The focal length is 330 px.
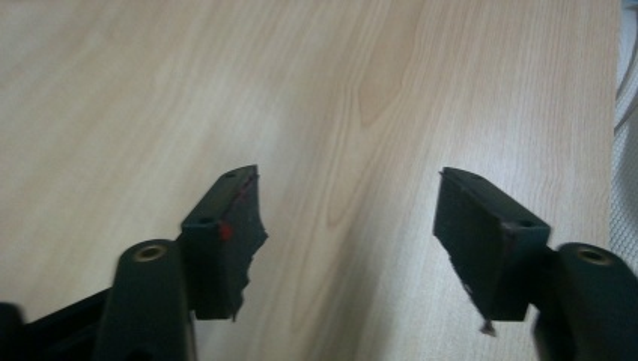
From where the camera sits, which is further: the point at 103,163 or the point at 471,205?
the point at 103,163

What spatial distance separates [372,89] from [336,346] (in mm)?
135

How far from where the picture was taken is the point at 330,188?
0.168 m

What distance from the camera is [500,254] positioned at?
72 millimetres

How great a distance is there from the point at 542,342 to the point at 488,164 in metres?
0.117

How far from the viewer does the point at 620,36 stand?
19.3 cm

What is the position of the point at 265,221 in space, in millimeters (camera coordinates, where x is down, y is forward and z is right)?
(20, 163, -27)

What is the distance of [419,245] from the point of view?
0.509ft

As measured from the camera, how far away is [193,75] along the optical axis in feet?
0.653

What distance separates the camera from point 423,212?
0.161m

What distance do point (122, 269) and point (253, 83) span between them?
15.0cm

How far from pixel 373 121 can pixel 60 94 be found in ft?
0.627

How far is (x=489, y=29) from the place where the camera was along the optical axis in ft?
0.657

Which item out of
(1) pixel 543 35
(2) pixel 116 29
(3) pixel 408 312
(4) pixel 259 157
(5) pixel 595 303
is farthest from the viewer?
(2) pixel 116 29

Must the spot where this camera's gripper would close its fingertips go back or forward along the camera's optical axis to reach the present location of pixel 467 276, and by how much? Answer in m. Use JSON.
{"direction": "back", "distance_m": 0.028}

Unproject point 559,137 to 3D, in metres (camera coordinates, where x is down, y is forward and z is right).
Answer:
(-0.023, 0.172, 0.127)

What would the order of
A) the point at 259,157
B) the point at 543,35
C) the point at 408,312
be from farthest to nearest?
the point at 543,35
the point at 259,157
the point at 408,312

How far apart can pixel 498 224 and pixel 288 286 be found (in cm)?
10.4

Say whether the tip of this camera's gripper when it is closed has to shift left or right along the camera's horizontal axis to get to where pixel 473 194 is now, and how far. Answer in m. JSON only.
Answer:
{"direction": "right", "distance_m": 0.030}

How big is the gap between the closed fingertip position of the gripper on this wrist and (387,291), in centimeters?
5.9

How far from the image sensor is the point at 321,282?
0.151 metres

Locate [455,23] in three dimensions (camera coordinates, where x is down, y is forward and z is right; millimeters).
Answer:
(-99, 204, 85)

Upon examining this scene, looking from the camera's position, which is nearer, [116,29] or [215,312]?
[215,312]

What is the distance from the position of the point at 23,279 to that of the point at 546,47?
31.0cm

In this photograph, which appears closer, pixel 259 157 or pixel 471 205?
pixel 471 205

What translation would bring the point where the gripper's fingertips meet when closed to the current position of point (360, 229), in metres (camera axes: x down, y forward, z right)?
(0.016, 0.046, 0.011)

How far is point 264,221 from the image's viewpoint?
163 millimetres
